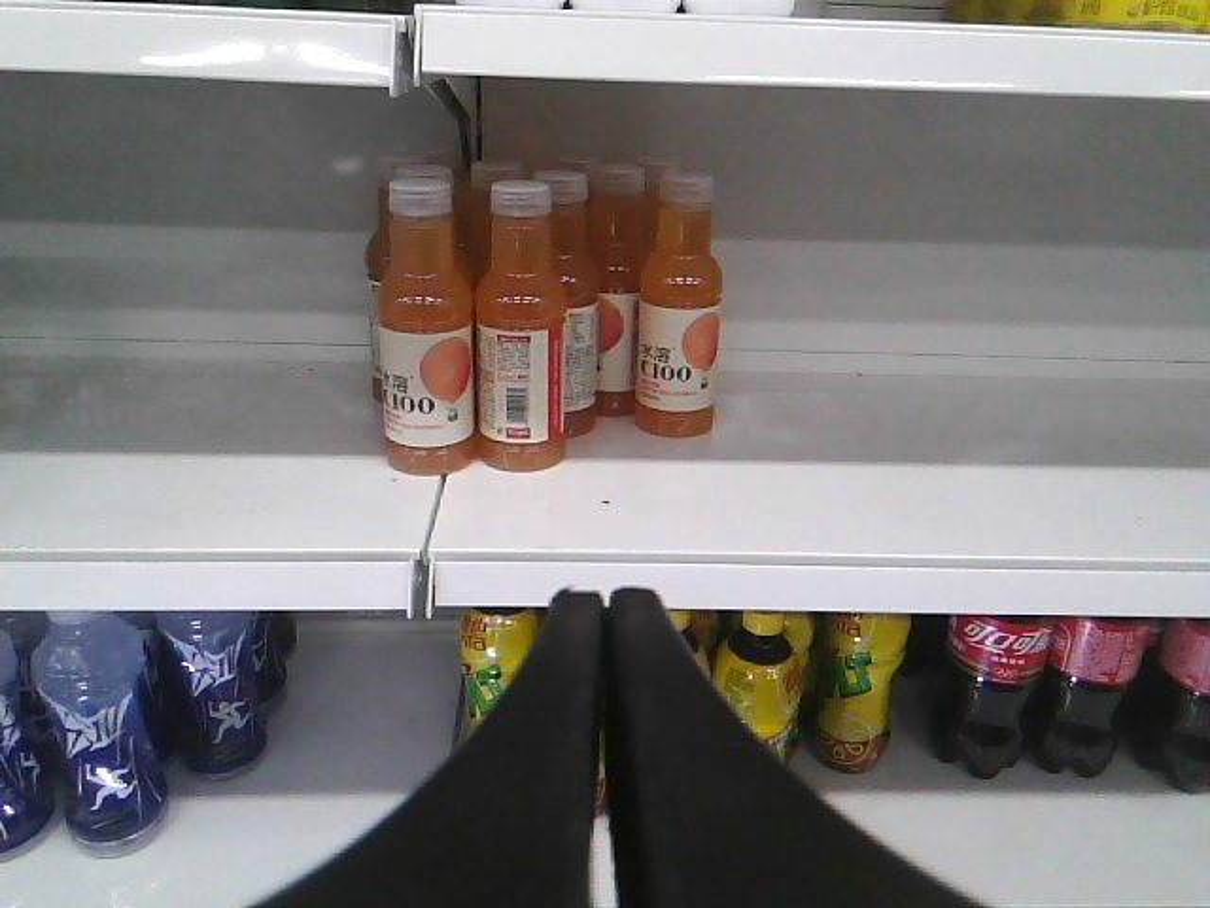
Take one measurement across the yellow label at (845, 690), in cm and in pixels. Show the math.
Actual span ~ 5.7 cm
Opposite edges: (820, 688), (890, 694)
Apparent span = sqrt((890 - 820)**2 + (694 - 688)**2) = 70 px
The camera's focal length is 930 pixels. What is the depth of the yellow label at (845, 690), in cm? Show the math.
Distance from the camera = focal length * actual span / apparent span = 930 * 5.7 / 70 = 75.7 cm
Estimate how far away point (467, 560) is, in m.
0.56
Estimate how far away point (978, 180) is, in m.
0.83
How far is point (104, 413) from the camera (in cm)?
73.2
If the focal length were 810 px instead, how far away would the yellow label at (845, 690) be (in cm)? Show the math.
Distance from the camera = focal length * actual span / apparent span = 810 * 5.7 / 70 = 66.0 cm
